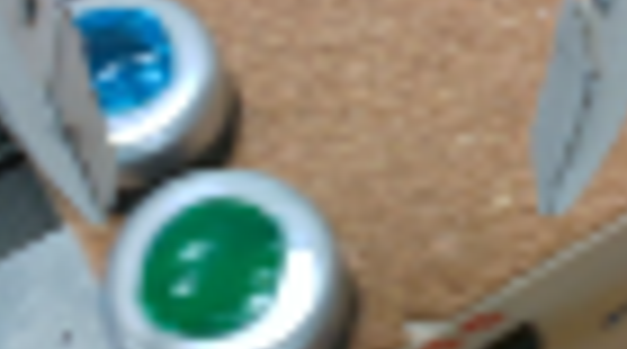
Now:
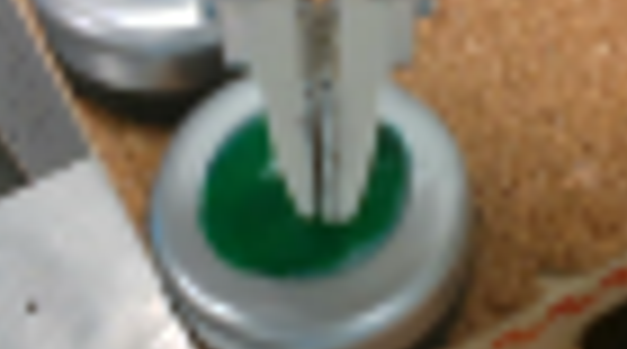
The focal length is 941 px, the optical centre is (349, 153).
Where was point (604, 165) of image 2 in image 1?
[462, 234]
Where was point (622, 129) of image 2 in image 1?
[477, 204]
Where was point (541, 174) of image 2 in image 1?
[416, 243]
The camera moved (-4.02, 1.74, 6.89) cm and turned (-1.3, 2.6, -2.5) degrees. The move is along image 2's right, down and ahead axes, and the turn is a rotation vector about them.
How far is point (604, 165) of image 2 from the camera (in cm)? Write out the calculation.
Match in image 1: (462, 234)
Lens distortion: small
Without the rotation = (462, 234) rotated by (1.3, -2.6, 2.5) degrees = (416, 216)
Shift in x = 416 − 604 = -188 px
Pixels from centre = 416 − 349 = 67 px
Depth = (focal length × move right − pixels from centre × move ahead) ÷ shift = (941 × (-4.02) − 67 × 6.89) ÷ (-188) = (-3782.82 − 461.63) ÷ (-188) = -4244.45 ÷ (-188) = 22.6 cm
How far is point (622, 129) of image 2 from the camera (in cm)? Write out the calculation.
Match in image 1: (477, 204)
Lens distortion: small
Without the rotation = (477, 204) rotated by (1.3, -2.6, 2.5) degrees = (432, 187)
Shift in x = 432 − 622 = -190 px
Pixels from centre = 432 − 349 = 83 px
Depth = (focal length × move right − pixels from centre × move ahead) ÷ shift = (941 × (-4.02) − 83 × 6.89) ÷ (-190) = (-3782.82 − 571.87) ÷ (-190) = -4354.69 ÷ (-190) = 22.9 cm
